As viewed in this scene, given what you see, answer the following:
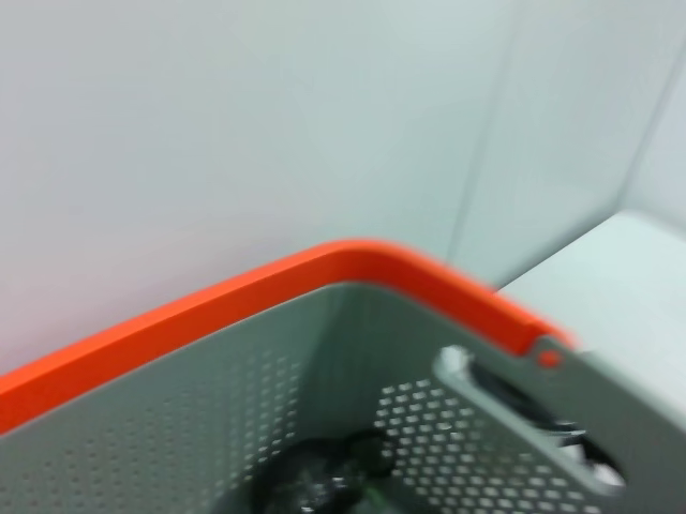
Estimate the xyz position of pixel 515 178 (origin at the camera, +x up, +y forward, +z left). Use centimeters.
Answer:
(7.1, 56.2, -15.3)

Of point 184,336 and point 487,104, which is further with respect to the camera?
point 487,104

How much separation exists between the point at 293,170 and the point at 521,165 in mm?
269

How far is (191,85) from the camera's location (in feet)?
0.941

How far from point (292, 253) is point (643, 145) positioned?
1.752 feet

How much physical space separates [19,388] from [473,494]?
262 mm

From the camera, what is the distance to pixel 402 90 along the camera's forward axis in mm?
391

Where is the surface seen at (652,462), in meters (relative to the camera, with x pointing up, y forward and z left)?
(-0.092, 0.300, -0.144)

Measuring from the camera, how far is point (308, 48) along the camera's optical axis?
0.322 meters

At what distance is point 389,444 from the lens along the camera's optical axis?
0.426 meters

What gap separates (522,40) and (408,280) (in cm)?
20.5

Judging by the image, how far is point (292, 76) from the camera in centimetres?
32.4

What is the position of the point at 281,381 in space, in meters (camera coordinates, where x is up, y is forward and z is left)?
(-0.073, 0.393, 0.033)

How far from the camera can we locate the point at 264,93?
0.318m

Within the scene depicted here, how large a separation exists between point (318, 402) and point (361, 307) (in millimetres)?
77

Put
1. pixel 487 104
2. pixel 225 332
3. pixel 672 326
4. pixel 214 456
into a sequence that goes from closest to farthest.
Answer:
pixel 225 332, pixel 214 456, pixel 487 104, pixel 672 326

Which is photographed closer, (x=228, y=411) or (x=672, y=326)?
(x=228, y=411)

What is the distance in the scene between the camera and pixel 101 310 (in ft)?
1.043

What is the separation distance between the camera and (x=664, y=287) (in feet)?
2.275

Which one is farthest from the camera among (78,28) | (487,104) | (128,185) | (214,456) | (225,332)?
(487,104)

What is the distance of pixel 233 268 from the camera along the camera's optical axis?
368mm

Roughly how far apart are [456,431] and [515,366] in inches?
2.72

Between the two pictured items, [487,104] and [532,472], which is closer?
[532,472]
